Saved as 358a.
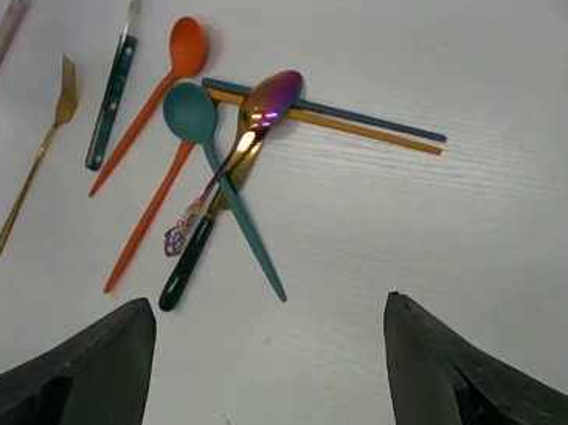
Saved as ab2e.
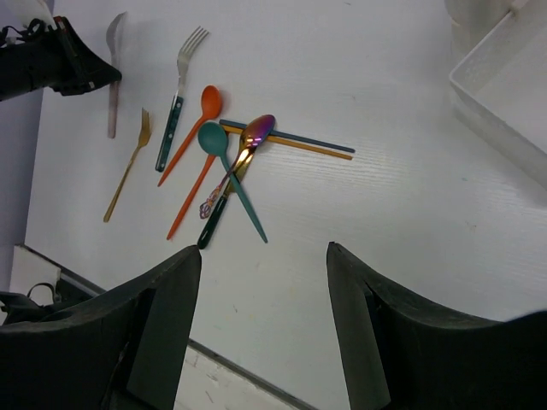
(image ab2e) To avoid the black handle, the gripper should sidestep right.
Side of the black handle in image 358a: left.
